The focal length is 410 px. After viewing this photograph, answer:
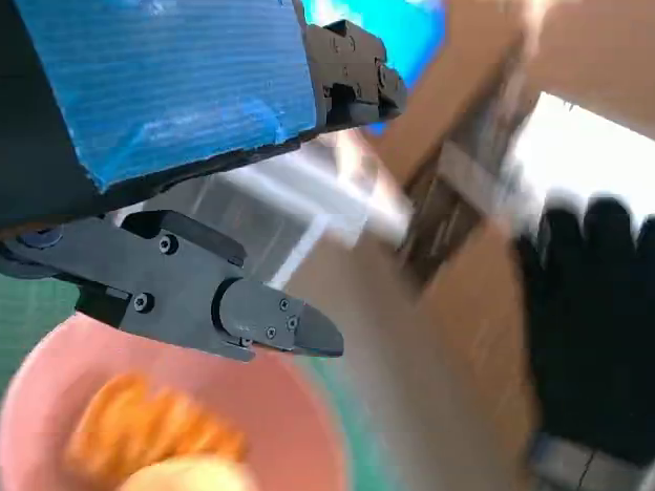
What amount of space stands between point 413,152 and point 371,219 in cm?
246.2

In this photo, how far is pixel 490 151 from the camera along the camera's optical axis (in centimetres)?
318.3

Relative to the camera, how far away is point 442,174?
11.103 ft

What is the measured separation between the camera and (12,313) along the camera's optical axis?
0.314m

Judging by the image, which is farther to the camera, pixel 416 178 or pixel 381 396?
pixel 416 178

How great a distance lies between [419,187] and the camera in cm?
349.5

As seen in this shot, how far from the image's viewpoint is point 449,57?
10.597ft

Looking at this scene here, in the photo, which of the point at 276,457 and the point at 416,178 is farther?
the point at 416,178

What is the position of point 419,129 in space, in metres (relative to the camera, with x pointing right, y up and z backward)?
(0.762, 0.963, -3.426)

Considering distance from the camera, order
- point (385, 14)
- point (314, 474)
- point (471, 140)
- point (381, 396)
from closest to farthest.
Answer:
point (314, 474)
point (385, 14)
point (381, 396)
point (471, 140)

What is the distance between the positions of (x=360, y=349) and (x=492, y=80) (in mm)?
2331

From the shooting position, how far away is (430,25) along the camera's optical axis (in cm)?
110.2

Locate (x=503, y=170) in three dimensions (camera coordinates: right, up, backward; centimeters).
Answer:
(132.9, 56.8, -311.1)

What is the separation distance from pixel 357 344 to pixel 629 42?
2465 mm

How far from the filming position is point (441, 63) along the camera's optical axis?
3268mm

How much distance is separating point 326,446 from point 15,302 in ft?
0.882

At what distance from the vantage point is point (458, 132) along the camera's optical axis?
10.804 feet
